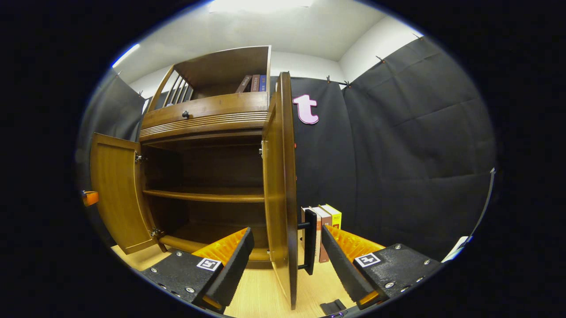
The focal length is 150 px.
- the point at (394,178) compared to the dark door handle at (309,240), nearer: the dark door handle at (309,240)
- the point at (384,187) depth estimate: 770 millimetres
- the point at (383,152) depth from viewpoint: 795 millimetres
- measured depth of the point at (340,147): 1024 millimetres
